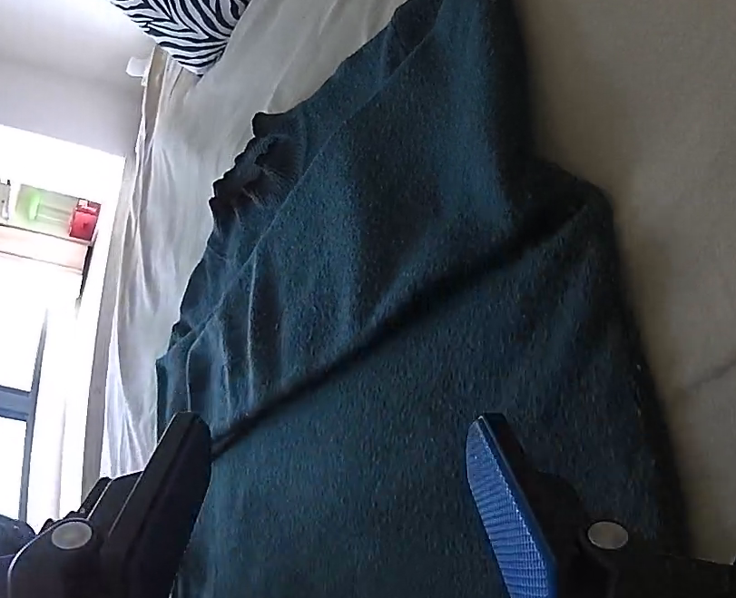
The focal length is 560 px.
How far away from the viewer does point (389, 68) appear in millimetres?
292

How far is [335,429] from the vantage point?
26.5 centimetres

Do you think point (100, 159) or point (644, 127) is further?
point (100, 159)

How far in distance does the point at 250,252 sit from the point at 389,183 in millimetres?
191

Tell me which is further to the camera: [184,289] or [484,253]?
[184,289]

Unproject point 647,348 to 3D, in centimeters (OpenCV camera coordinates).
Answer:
(7.8, 1.4, 14.2)

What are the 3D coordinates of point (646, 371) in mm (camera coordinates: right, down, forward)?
(77, 21, 141)

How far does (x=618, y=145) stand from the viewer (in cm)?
16.2

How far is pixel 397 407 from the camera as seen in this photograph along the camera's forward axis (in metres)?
0.23

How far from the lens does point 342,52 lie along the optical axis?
1.186 feet

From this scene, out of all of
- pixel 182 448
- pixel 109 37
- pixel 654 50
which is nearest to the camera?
pixel 182 448

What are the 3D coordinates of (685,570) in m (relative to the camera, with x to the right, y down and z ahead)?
(0.050, 0.042, 0.069)

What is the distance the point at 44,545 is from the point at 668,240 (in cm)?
16.1

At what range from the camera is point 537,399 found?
0.17 meters

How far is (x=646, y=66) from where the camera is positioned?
0.15 m

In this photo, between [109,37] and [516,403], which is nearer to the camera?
[516,403]

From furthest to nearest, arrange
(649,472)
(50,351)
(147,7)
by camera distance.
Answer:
(50,351)
(147,7)
(649,472)

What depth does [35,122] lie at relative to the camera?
1.88 metres

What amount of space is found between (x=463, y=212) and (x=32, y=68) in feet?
8.11

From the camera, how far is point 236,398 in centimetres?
37.3

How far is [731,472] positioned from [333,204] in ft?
0.81

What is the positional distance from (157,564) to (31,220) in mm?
2842

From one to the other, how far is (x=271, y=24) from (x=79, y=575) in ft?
1.92
